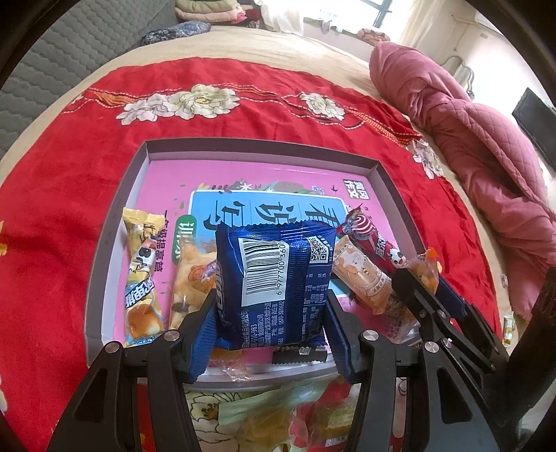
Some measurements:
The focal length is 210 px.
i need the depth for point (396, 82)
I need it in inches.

18.1 inches

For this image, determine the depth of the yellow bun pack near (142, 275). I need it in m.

0.124 meters

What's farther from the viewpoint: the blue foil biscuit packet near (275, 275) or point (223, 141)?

Point (223, 141)

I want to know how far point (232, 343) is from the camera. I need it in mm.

97 millimeters

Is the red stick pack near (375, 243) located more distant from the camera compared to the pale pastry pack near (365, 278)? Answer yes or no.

Yes

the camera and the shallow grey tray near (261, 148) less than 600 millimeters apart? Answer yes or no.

Yes

